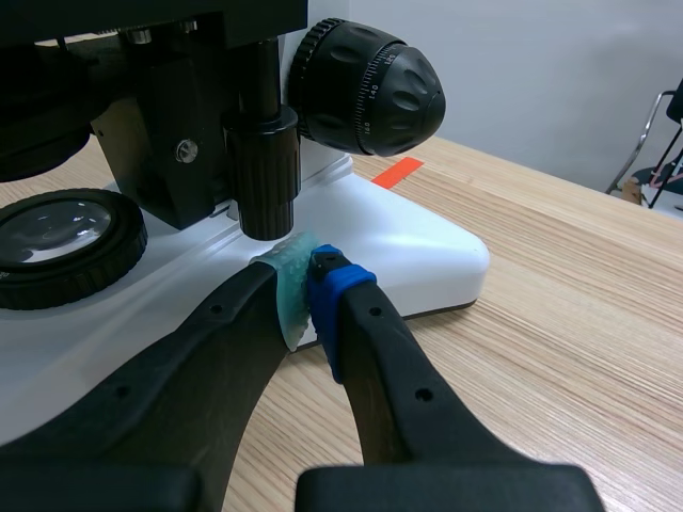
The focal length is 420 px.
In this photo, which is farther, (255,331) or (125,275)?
(125,275)

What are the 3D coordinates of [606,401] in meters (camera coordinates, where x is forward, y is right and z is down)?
(0.218, 0.137, 0.078)

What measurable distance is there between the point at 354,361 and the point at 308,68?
5.11 inches

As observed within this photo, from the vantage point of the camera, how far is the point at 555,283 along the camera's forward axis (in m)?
0.287

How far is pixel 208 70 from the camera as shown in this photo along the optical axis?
14.9 centimetres

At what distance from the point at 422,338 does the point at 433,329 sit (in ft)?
0.037

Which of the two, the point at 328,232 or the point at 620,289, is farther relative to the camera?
the point at 620,289

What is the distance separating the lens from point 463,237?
9.88 inches

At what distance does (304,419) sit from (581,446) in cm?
13.4

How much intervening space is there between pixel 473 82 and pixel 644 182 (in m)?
0.484

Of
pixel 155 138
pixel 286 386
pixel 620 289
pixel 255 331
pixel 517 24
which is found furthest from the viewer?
pixel 517 24

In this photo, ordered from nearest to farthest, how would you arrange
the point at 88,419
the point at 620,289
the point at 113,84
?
the point at 88,419, the point at 113,84, the point at 620,289

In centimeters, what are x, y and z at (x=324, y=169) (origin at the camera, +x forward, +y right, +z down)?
(24.6, -1.4, -5.0)

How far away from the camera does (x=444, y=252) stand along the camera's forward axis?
0.777 ft

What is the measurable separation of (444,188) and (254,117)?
0.264 meters

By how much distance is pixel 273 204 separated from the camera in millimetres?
155

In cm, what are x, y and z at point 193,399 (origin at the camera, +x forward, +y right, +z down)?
(7.6, -2.8, 2.7)

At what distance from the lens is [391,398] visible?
6.7 cm

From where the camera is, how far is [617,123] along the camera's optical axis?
3.409 feet

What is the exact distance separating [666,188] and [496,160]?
0.744 m

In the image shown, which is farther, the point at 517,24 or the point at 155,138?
the point at 517,24

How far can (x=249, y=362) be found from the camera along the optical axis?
3.91 inches

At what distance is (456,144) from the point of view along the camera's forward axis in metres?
0.443
